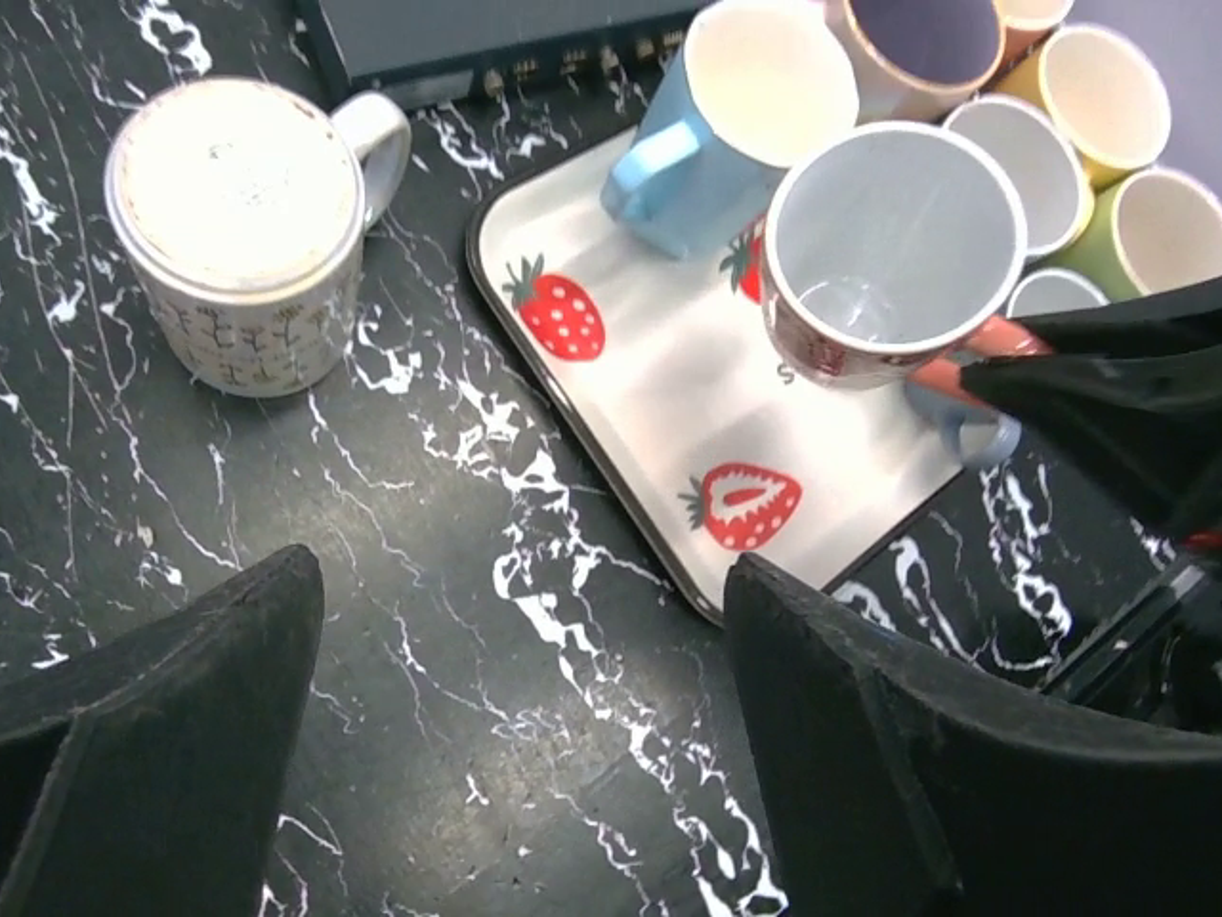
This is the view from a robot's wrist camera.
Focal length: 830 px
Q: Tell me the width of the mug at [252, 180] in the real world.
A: 3.2 inches
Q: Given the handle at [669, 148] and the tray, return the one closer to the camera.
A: the handle
